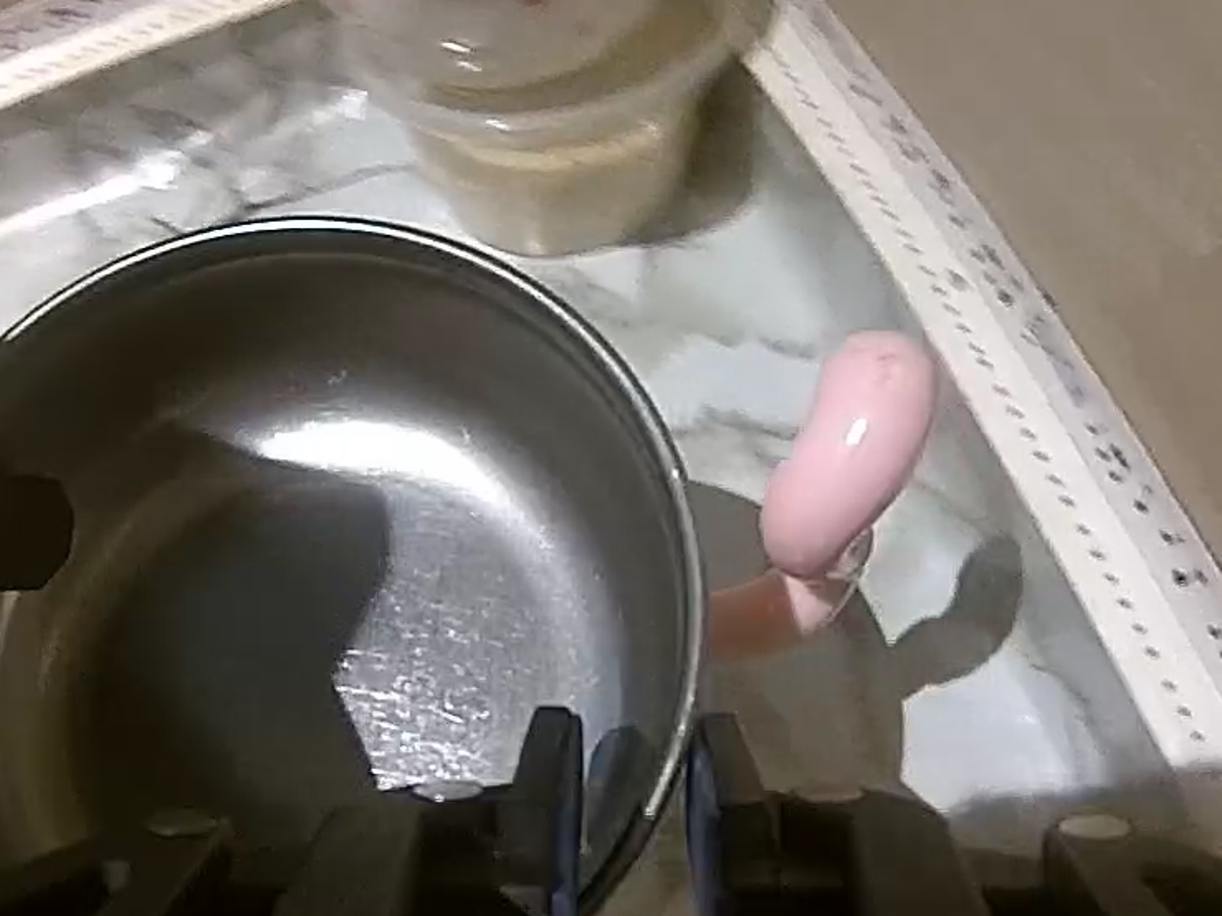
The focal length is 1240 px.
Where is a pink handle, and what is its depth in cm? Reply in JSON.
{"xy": [855, 452], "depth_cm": 15.2}
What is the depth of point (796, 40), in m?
0.333
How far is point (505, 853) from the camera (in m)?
0.100
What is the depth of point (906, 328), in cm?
29.5
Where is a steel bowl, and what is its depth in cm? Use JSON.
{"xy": [377, 505], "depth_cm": 18.7}
